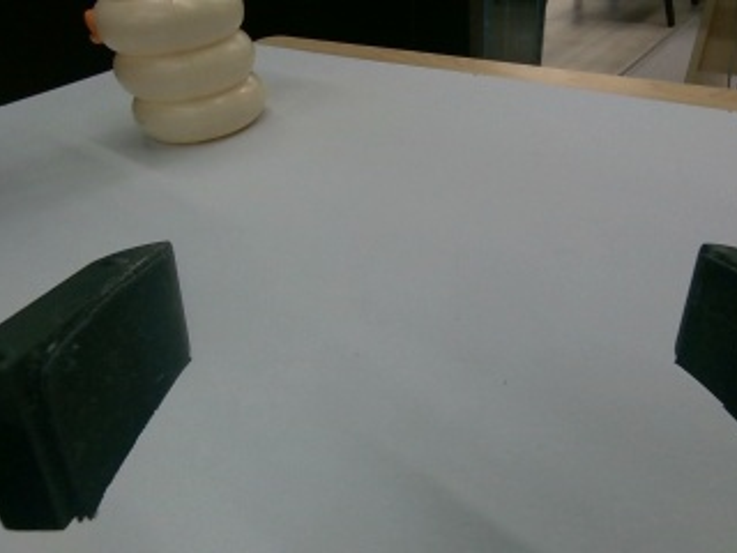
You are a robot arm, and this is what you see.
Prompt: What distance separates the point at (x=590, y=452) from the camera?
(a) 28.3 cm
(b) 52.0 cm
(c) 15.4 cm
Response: c

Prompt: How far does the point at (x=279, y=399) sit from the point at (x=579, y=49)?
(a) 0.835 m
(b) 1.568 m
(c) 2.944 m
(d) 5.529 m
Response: c

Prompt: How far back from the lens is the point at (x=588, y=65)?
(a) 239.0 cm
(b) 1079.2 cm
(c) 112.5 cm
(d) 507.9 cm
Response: a

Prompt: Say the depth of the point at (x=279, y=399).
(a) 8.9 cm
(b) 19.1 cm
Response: b

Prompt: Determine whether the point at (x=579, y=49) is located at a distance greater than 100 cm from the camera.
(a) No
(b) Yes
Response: b

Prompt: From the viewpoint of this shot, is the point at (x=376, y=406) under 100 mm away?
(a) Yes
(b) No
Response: b

